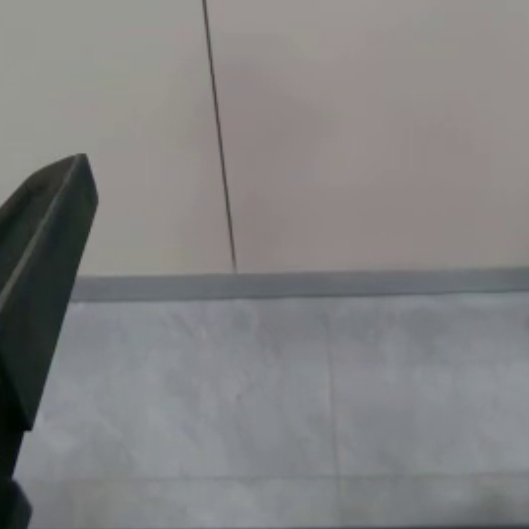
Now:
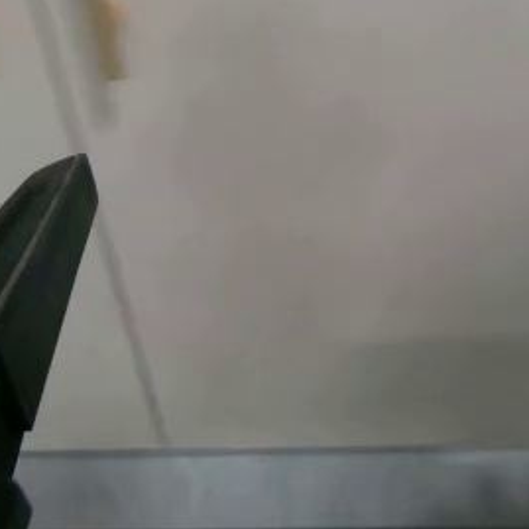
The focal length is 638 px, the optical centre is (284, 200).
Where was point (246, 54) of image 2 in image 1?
out of view
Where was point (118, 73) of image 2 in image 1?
out of view
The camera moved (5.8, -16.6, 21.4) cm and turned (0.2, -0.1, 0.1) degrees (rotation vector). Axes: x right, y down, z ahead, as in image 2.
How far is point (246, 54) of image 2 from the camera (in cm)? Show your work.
Same point in image 1: out of view, so can't triangulate
Depth: about 35.3 cm
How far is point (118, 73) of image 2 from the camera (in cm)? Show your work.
Same point in image 1: out of view, so can't triangulate
Depth: about 35.9 cm
